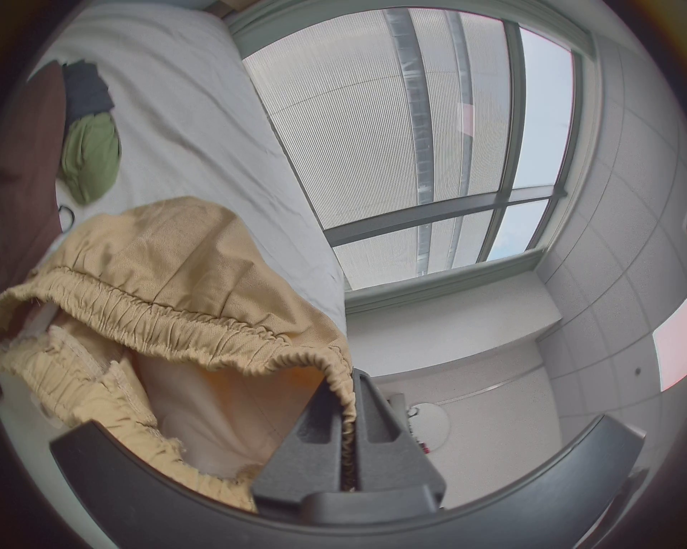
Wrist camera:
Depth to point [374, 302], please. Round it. 2.0 m
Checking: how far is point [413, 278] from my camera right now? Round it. 1.9 m
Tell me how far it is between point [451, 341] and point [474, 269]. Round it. 0.8 m
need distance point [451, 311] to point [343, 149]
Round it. 2.0 m
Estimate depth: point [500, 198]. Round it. 1.3 m
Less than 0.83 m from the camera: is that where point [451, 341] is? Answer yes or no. no
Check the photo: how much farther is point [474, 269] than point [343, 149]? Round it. 0.7 m
